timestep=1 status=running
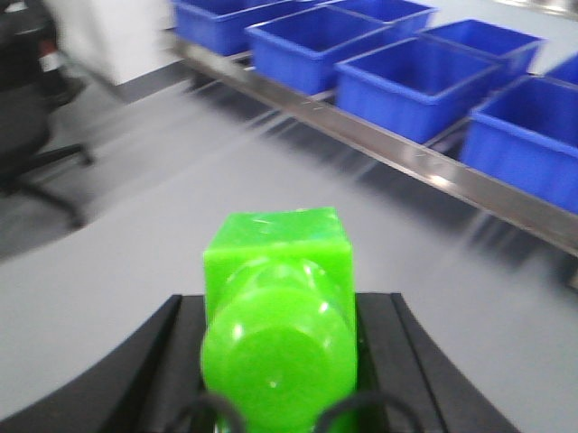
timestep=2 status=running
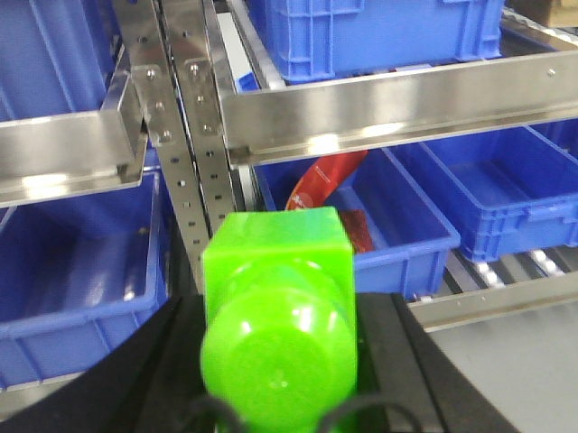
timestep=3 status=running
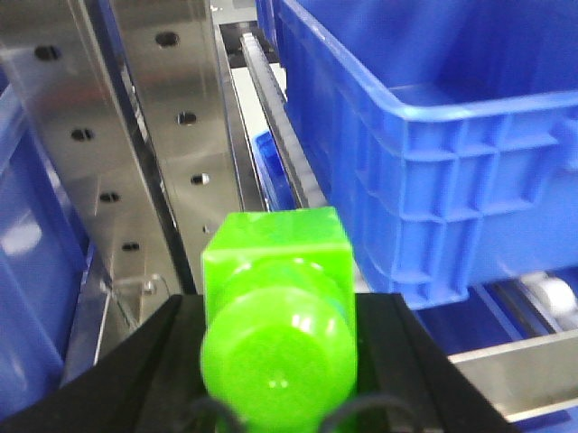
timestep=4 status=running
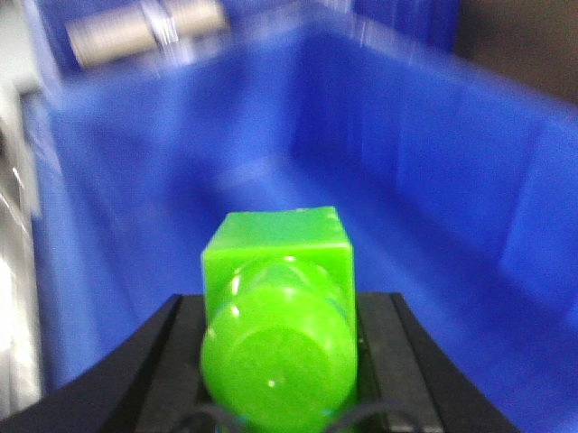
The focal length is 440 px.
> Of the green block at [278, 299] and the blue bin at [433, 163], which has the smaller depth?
green block
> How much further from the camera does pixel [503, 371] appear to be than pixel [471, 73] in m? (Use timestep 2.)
0.50
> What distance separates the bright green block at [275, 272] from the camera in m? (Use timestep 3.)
0.09
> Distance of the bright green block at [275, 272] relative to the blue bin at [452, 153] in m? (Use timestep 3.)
0.21
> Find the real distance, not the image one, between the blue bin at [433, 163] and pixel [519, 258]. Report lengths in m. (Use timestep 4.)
0.11
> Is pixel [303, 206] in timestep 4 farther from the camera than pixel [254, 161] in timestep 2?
Nope
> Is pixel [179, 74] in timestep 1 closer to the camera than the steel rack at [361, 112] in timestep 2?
Nope
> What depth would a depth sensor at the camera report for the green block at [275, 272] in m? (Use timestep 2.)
0.09
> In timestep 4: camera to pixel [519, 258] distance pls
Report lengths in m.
0.37
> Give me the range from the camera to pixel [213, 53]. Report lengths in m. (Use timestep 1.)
1.67
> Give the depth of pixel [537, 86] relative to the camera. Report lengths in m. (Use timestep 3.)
0.57
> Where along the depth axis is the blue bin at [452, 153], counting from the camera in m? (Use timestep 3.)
0.27
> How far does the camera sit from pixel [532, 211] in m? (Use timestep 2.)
1.10
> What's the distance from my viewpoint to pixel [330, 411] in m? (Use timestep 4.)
0.09
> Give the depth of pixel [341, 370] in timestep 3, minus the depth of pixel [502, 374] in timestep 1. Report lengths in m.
-1.11
